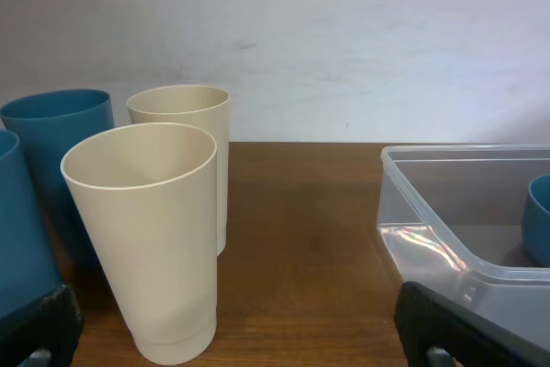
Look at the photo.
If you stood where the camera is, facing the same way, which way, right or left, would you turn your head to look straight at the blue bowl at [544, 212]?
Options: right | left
right

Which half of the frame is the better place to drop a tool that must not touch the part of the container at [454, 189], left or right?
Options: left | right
left

